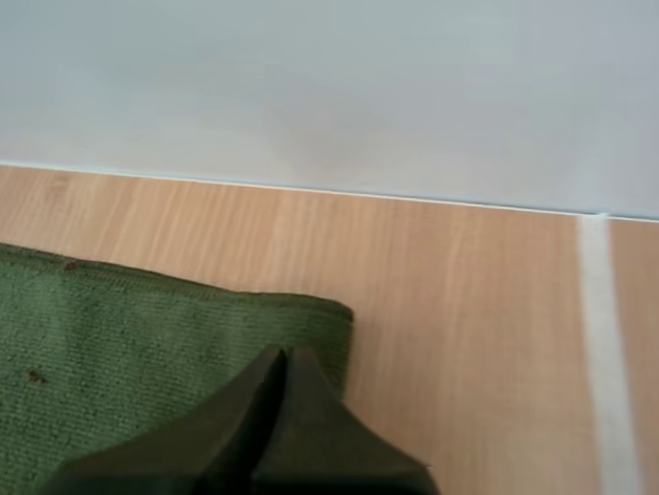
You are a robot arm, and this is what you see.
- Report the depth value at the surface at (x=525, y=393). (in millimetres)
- about 147 mm
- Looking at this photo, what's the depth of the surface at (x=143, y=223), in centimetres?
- about 20.6 cm
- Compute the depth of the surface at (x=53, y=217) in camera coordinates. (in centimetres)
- about 21.6 cm
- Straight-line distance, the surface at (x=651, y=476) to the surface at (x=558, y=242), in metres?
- about 0.088 m
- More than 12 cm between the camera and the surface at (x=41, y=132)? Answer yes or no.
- yes
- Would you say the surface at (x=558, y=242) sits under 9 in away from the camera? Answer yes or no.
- yes
